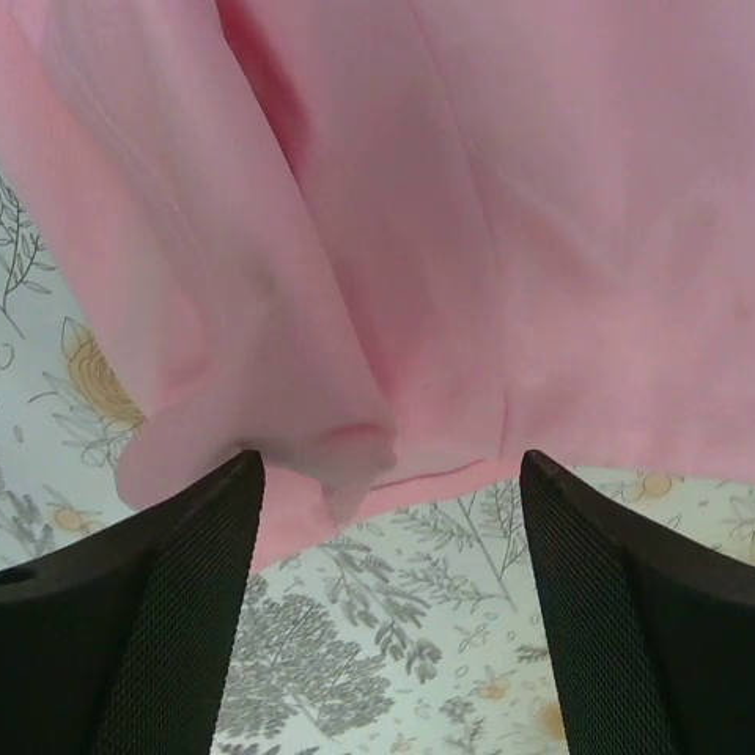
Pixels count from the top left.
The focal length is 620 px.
Measured sideways from the fingers, the position of the pink cloth seen at <386, 244> is 0.002 meters to the left.
The camera sees the pink cloth seen at <386, 244> at a depth of 0.188 meters.
